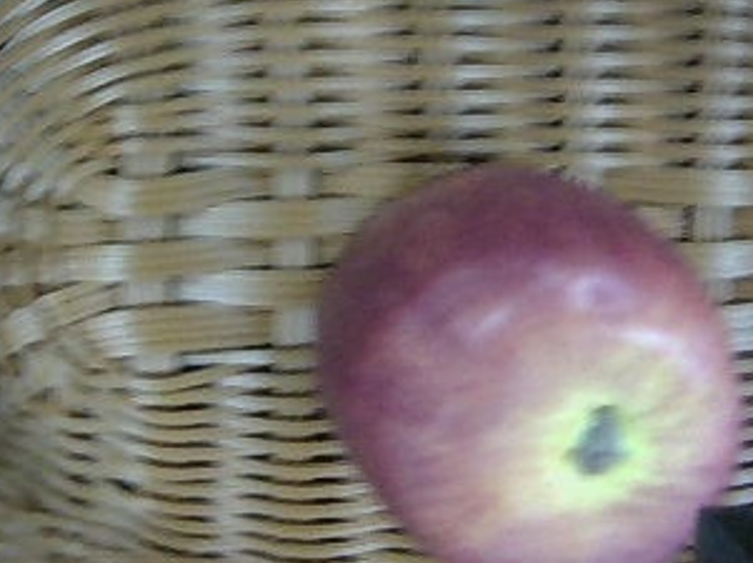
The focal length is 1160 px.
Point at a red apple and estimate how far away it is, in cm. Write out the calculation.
Location: (529, 379)
Endpoints: (379, 491), (689, 267)
Size in pixels = sqrt((689 - 379)**2 + (491 - 267)**2) = 382 px
True size ~ 6.9 cm
Distance from the camera = focal length * true size / size in pixels = 1160 * 6.9 / 382 = 21.0 cm
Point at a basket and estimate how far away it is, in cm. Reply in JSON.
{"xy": [28, 71], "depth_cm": 25.0}
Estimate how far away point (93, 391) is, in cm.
26.0
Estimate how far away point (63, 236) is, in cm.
25.4
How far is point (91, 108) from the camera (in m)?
0.25
